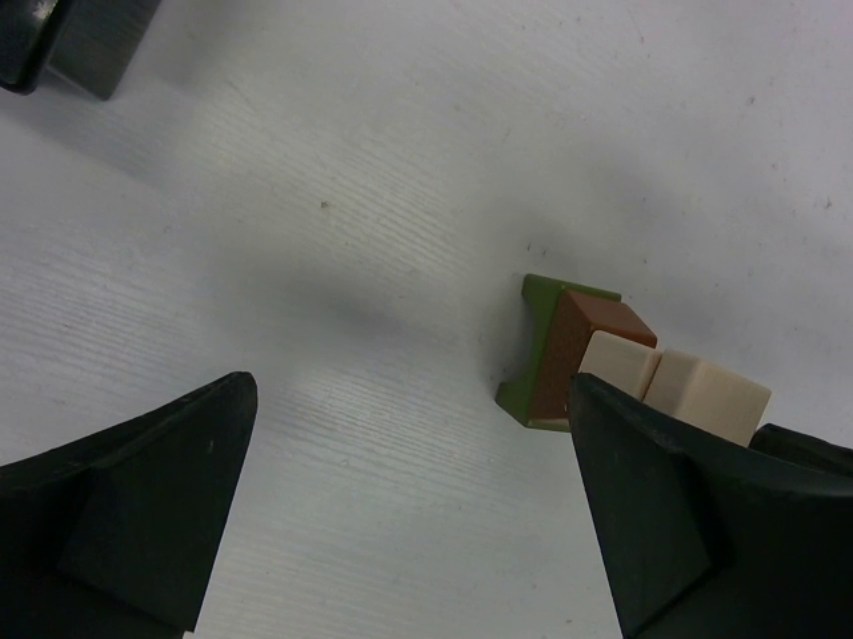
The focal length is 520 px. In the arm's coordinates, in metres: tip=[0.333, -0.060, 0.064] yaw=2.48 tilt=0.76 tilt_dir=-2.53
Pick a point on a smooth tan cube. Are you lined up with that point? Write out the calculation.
Smooth tan cube: pixel (691, 389)
Where the gripper would land if lowered vertically: (367, 364)
Error right in the image ≈ 0.072 m
Error up in the image ≈ 0.009 m, after correcting for the viewing angle (in raw pixels, the point is below the landing spot)
Image right, in the arm's axes = (cos(yaw), sin(yaw)) = (cos(2.48), sin(2.48)) = (-0.789, 0.614)
Image up, in the arm's axes = (-sin(yaw), cos(yaw)) = (-0.614, -0.789)
Move = error right * image right + error up * image up = 0.072 * (-0.789, 0.614) + 0.009 * (-0.614, -0.789) = (-0.062, 0.037) m
New position = tip + move = (0.333, -0.060) + (-0.062, 0.037) = (0.271, -0.023) m
Distance to move = sqrt((-0.062)^2 + 0.037^2) = 0.072 m
Lined up (within 0.02 m)? 0.072 >= 0.02, so no
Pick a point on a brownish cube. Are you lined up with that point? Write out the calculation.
Brownish cube: pixel (581, 313)
Where the gripper would land if lowered vertically: (367, 364)
Error right in the image ≈ 0.068 m
Error up in the image ≈ 0.024 m
Image right, in the arm's axes = (cos(yaw), sin(yaw)) = (cos(2.48), sin(2.48)) = (-0.789, 0.614)
Image up, in the arm's axes = (-sin(yaw), cos(yaw)) = (-0.614, -0.789)
Move = error right * image right + error up * image up = 0.068 * (-0.789, 0.614) + 0.024 * (-0.614, -0.789) = (-0.068, 0.023) m
New position = tip + move = (0.333, -0.060) + (-0.068, 0.023) = (0.265, -0.037) m
Distance to move = sqrt((-0.068)^2 + 0.023^2) = 0.072 m
Lined up (within 0.02 m)? 0.072 >= 0.02, so no
